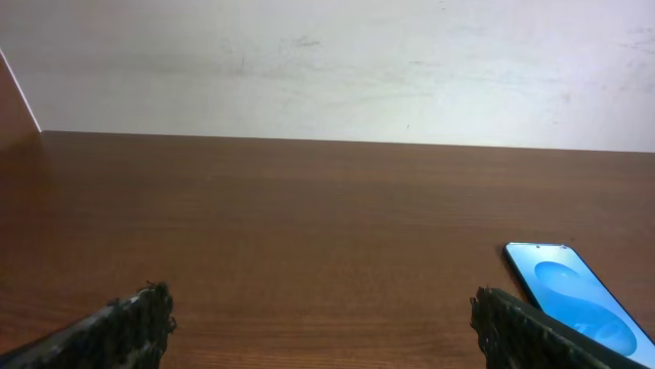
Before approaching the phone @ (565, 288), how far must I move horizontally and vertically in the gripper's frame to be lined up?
228 mm right / 155 mm down

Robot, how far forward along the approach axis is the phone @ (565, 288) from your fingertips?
169 mm

